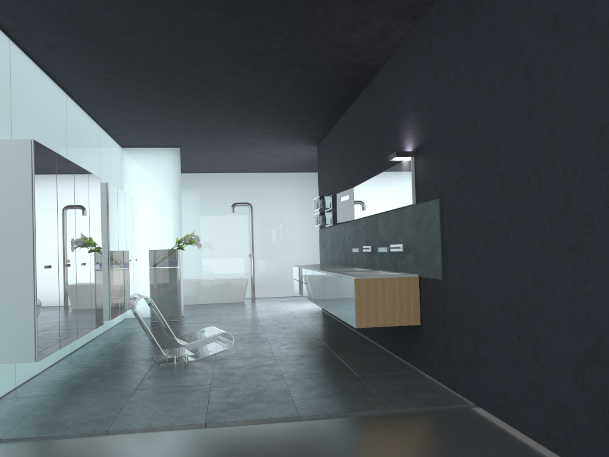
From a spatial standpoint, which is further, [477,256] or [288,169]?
[288,169]

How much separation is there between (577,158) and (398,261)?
11.3 feet

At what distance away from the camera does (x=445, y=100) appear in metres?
5.04

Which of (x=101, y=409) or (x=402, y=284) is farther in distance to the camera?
(x=402, y=284)

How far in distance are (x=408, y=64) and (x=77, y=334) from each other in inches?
203

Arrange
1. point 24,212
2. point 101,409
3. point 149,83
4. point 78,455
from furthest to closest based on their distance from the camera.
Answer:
1. point 149,83
2. point 24,212
3. point 101,409
4. point 78,455

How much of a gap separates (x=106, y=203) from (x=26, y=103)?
8.32 ft

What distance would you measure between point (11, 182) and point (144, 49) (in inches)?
85.5

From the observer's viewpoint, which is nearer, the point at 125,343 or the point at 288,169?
the point at 125,343

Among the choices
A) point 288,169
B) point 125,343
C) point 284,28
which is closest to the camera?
point 284,28

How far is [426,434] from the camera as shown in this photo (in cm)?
396

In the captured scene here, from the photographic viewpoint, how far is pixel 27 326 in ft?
17.1

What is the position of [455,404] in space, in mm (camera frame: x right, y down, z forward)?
(1329, 1442, 4629)

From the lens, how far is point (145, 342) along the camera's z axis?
8.40m

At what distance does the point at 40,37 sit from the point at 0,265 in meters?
2.52

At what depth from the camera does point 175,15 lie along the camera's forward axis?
5.31 metres

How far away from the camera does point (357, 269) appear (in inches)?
325

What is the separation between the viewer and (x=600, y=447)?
3.02 m

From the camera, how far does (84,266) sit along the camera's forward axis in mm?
6963

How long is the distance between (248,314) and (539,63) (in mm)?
9151

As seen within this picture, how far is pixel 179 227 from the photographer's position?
1178cm

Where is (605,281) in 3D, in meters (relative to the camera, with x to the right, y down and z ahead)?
(1.68, 0.23, 2.95)

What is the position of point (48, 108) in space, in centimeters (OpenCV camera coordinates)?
(-336, -172, 692)
